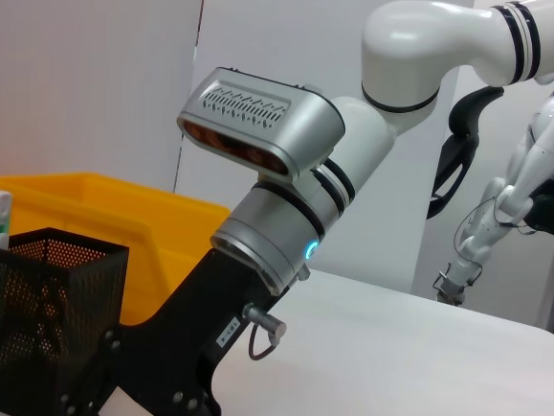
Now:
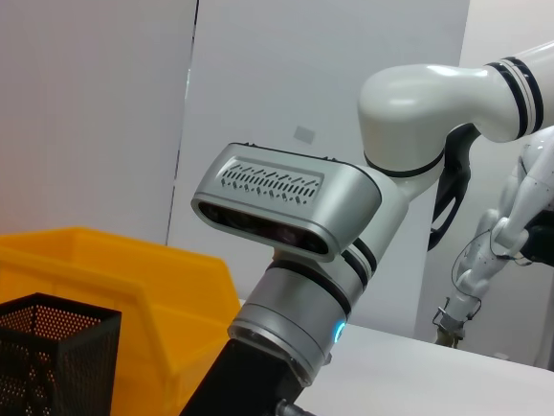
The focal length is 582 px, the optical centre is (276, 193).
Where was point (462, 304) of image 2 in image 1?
[463, 269]
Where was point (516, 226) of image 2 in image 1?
[521, 194]
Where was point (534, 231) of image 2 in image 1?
[538, 200]
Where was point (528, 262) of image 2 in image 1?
[531, 231]
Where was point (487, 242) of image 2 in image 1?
[491, 210]
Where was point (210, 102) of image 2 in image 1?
[220, 56]
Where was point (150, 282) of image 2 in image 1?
[157, 227]
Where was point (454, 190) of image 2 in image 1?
[461, 156]
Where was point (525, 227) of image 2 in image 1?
[530, 196]
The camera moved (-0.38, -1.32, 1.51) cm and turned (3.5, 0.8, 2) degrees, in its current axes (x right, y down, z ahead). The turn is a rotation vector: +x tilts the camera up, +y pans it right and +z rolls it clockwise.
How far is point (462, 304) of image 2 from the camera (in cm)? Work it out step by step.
Match in image 1: (463, 269)
Lens distortion: small
Without the rotation = (463, 269) rotated by (-3.5, -0.8, -2) degrees = (459, 299)
Disparity in y = 299 − 304 = -5 px, too small to triangulate
Depth by eye ≈ 189.6 cm
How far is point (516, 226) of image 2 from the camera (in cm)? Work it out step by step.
Match in image 1: (521, 194)
Lens distortion: small
Without the rotation = (521, 194) rotated by (-3.5, -0.8, -2) degrees = (512, 221)
Disparity in y = 221 − 226 = -5 px, too small to triangulate
Depth by eye ≈ 179.3 cm
